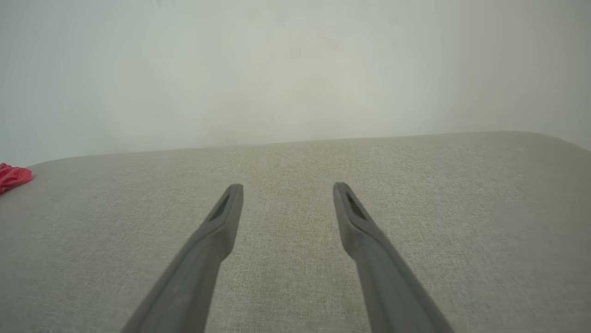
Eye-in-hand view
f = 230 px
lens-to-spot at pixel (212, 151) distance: 379 mm.
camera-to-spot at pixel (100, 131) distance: 581 mm.
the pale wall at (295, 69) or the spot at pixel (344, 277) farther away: The pale wall at (295, 69).
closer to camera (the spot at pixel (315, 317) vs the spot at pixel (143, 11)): The spot at pixel (315, 317).
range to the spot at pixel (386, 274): 66 mm.
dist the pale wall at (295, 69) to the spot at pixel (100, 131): 545 mm.
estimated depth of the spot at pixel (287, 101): 488 mm.
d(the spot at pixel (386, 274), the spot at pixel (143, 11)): 607 mm.
